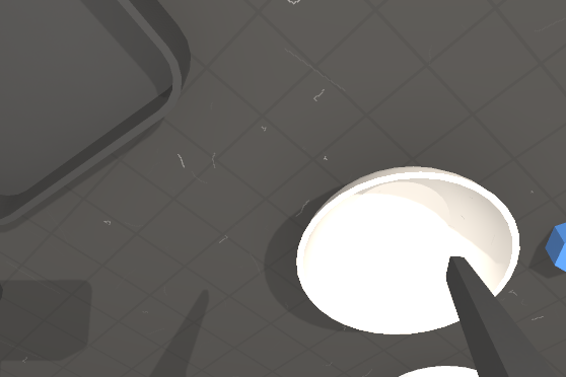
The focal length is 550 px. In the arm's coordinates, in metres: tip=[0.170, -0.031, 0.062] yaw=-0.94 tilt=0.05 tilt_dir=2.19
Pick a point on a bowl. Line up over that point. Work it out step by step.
Bowl: at (403, 248)
Where the gripper would land: (258, 34)
Gap right in the image ~ 0.072 m
Gap up in the image ~ -0.116 m
Image right, in the arm's axes = (cos(yaw), sin(yaw)) = (cos(-0.94), sin(-0.94)) = (0.590, -0.808)
Image up, in the arm's axes = (-sin(yaw), cos(yaw)) = (0.808, 0.590)
Move = gap right * image right + gap up * image up = 0.072 * (0.590, -0.808) + (-0.116) * (0.808, 0.590) = (-0.051, -0.127) m
Goal = tip + move = (0.170, -0.031) + (-0.051, -0.127) = (0.119, -0.158) m
Length of the move = sqrt((-0.051)**2 + (-0.127)**2) = 0.137 m
Lined up already (within 0.02 m)? 0.137 >= 0.02, so no
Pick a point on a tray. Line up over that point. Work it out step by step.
Tray: at (45, 75)
Where the gripper would land: (258, 34)
Gap right in the image ~ -0.095 m
Gap up in the image ~ -0.016 m
Image right, in the arm's axes = (cos(yaw), sin(yaw)) = (cos(-0.94), sin(-0.94)) = (0.590, -0.808)
Image up, in the arm's axes = (-sin(yaw), cos(yaw)) = (0.808, 0.590)
Move = gap right * image right + gap up * image up = -0.095 * (0.590, -0.808) + (-0.016) * (0.808, 0.590) = (-0.069, 0.067) m
Goal = tip + move = (0.170, -0.031) + (-0.069, 0.067) = (0.101, 0.036) m
Length of the move = sqrt((-0.069)**2 + 0.067**2) = 0.096 m
Lined up already (within 0.02 m)? 0.096 >= 0.02, so no
